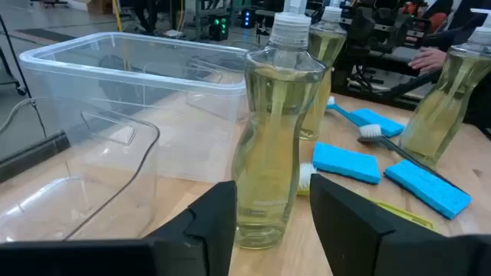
Question: If this image were rotated a full 360 degrees, on which side of the bottle @ <284, 72> would the light-blue sponge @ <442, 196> be, left or right?
1) right
2) left
Answer: 1

Question: If the true camera distance of the bottle @ <284, 72> were mistakenly recorded as the distance of the light-blue sponge, would the recorded value for the light-blue sponge be too high or too low?
1) too high
2) too low
Answer: 2

Question: From the camera's view, would pushing the light-blue sponge on its right side make it slide toward the bottle @ <284, 72>?
1) yes
2) no
Answer: 1

Question: Using a camera frame where z increases straight out from the lens, is the z value of the light-blue sponge larger than that of the bottle @ <284, 72>?
1) yes
2) no
Answer: 1

Question: In pixel coordinates with the origin at the top-left and y increasing downward, which has the larger y value: the light-blue sponge or the bottle @ <284, 72>?
1) the light-blue sponge
2) the bottle
Answer: 1

